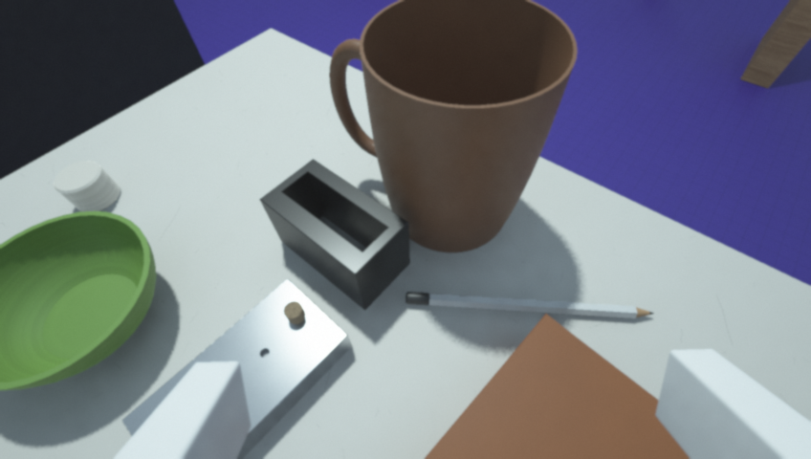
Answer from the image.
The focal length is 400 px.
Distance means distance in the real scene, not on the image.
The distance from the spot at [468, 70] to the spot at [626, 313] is 16.8 cm.
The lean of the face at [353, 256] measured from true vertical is 90°.
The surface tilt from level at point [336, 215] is 90°.
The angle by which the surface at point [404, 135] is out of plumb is 1°.
